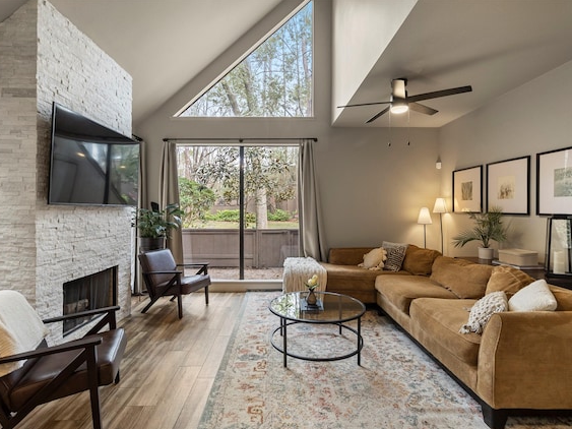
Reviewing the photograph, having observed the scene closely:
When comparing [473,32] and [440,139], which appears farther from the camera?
[440,139]

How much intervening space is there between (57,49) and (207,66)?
2787 millimetres

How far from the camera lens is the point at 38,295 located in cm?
249

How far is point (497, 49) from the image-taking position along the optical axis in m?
2.75

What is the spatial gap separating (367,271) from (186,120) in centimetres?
369

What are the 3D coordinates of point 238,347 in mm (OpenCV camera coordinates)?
(-464, 1283, 3128)

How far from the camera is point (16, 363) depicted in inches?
68.3

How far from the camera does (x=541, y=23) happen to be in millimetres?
2383

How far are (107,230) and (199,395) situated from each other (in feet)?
7.16

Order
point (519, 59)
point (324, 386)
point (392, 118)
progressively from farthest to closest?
point (392, 118) > point (519, 59) > point (324, 386)

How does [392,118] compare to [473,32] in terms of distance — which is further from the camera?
[392,118]

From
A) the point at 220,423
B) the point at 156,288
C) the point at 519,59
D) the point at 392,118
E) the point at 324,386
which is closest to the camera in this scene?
the point at 220,423

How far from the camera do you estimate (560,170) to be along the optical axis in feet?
10.3

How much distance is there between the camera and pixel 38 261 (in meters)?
2.50

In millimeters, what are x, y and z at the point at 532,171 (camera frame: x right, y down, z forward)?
(2622, -459, 3500)

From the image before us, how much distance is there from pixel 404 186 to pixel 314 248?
1.84 meters

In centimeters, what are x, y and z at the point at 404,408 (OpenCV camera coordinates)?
(80, 130, 220)

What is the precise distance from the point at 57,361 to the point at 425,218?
4.84 m

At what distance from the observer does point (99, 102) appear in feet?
11.2

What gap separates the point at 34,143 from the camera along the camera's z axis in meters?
2.50

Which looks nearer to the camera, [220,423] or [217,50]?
[220,423]

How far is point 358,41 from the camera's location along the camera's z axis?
3679 mm

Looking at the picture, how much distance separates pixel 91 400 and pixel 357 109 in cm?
410
